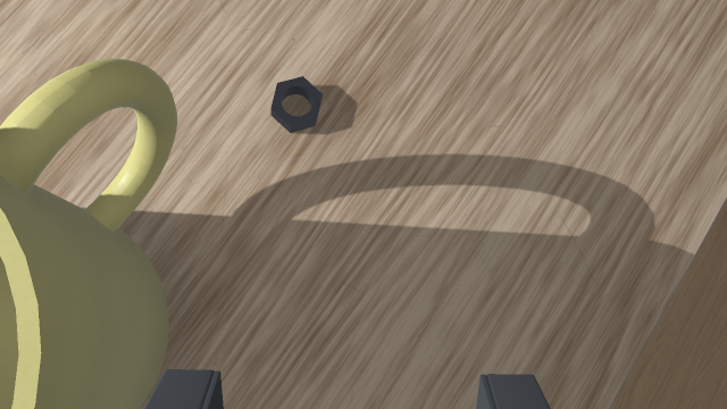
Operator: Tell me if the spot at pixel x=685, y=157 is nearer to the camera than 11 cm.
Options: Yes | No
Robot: No
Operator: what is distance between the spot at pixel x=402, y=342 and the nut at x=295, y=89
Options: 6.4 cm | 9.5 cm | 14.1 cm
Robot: 9.5 cm
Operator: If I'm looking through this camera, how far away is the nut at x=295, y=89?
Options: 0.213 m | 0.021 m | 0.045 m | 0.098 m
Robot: 0.213 m
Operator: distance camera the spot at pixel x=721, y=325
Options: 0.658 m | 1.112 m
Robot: 1.112 m
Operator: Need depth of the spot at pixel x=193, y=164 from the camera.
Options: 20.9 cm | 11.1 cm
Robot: 20.9 cm
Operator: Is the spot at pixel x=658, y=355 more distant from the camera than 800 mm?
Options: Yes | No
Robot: Yes
